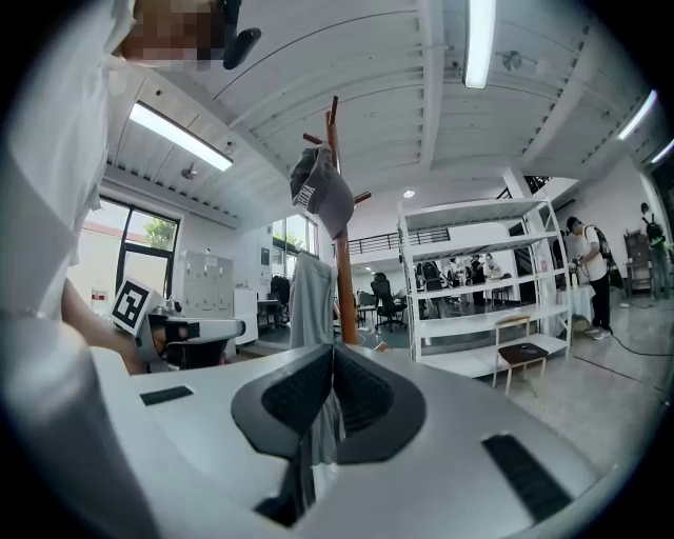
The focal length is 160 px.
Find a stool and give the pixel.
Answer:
(523,359)

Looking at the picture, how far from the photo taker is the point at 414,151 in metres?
1.828

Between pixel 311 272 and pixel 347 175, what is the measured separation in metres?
2.526

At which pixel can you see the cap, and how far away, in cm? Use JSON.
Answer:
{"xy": [321, 191], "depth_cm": 34.2}

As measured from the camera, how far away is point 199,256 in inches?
84.36

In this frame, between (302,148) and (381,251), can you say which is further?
(381,251)

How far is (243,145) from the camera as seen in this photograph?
1382mm

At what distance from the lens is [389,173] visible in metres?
2.240

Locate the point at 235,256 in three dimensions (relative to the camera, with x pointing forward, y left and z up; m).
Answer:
(3.314, 2.323, 0.229)

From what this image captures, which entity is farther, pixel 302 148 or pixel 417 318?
pixel 302 148

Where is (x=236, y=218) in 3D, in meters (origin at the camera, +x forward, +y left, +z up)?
(3.262, 2.310, 1.111)

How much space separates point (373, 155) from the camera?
1.946m

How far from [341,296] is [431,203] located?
759.3cm

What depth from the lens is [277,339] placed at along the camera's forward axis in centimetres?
307.2

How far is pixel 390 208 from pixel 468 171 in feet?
15.402

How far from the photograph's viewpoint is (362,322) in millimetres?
3838

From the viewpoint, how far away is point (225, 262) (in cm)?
264.0

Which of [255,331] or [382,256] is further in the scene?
[382,256]

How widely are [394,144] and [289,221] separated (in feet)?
14.727
